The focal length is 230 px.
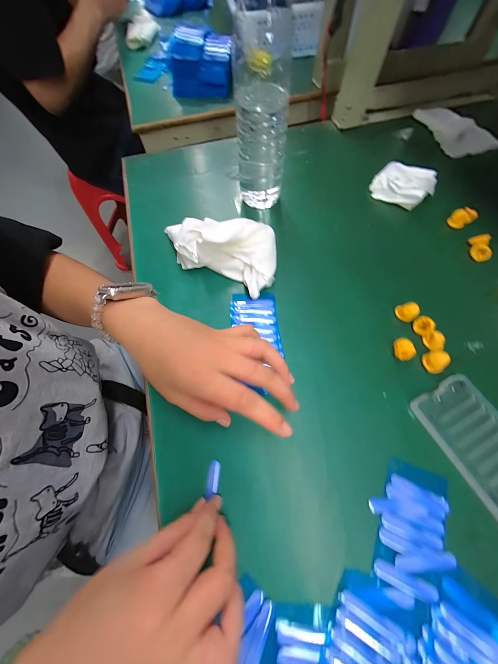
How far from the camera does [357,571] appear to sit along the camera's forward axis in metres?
0.19

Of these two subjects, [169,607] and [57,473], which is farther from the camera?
[57,473]

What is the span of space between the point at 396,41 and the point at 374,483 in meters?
0.81

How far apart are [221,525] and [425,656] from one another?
17.8cm

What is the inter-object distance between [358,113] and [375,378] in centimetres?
50.0

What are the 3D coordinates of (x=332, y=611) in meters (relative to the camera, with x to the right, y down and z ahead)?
(0.067, 0.224, 0.181)

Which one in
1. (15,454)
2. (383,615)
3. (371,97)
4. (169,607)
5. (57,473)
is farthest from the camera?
(371,97)

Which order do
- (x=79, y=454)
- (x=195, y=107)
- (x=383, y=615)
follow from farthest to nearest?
(x=195, y=107) > (x=79, y=454) > (x=383, y=615)

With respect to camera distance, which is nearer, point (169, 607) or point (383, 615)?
point (169, 607)

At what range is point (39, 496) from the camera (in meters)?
0.21

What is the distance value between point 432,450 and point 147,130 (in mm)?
717

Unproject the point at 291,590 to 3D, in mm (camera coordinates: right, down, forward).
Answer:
(35, 214, 186)

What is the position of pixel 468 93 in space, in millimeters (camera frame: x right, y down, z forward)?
(451, -491, 464)

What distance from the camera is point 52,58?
50.2 centimetres

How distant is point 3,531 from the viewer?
0.594 ft

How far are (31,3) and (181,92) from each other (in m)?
0.34

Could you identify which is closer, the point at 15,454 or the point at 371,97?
the point at 15,454

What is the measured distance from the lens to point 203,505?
0.20m

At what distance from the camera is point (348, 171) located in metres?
0.39

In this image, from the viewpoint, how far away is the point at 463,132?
1.371 ft

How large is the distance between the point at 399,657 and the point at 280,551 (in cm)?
10.7

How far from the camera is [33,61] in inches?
20.06

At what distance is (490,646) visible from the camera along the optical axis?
16.9 centimetres
